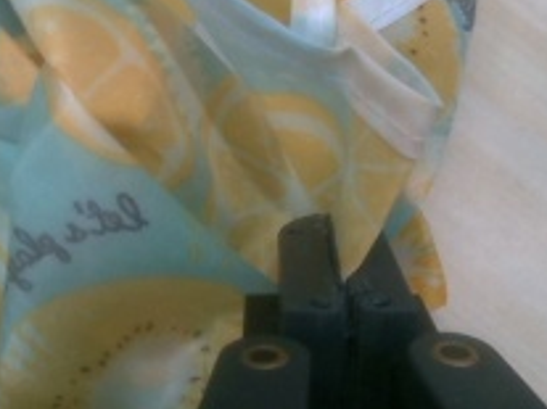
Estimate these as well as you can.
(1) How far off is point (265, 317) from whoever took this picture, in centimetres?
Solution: I'd estimate 8.1 centimetres.
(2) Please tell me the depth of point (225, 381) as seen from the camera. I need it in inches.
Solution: Its depth is about 2.5 inches.
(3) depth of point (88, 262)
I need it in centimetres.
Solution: 8.9 centimetres or so.
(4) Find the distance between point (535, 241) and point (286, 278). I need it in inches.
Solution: Approximately 2.9 inches.
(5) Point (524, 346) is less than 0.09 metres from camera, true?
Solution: no
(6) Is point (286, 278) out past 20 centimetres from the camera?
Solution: no
